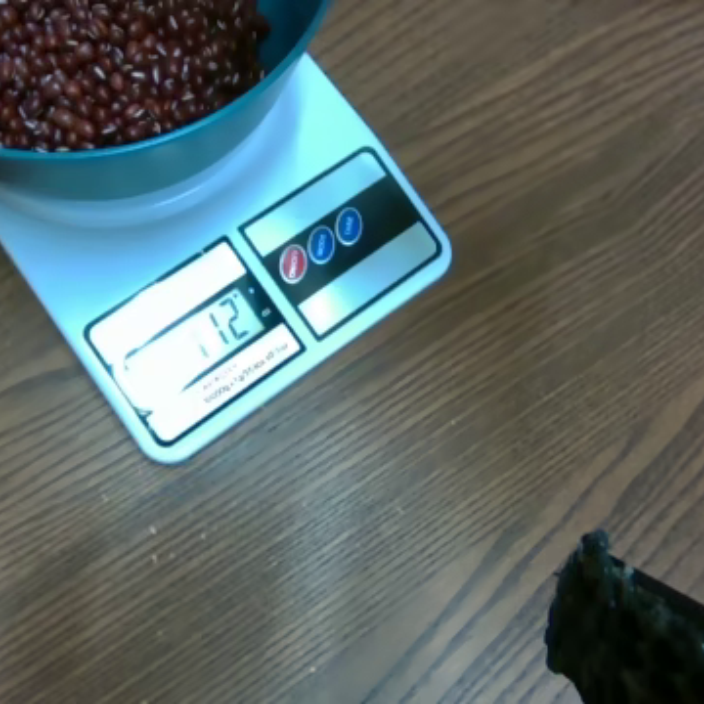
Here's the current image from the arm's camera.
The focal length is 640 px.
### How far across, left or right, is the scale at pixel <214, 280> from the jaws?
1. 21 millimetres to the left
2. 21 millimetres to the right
1. 21 millimetres to the left

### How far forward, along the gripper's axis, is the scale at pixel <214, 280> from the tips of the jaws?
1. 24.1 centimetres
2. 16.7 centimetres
2. 16.7 centimetres

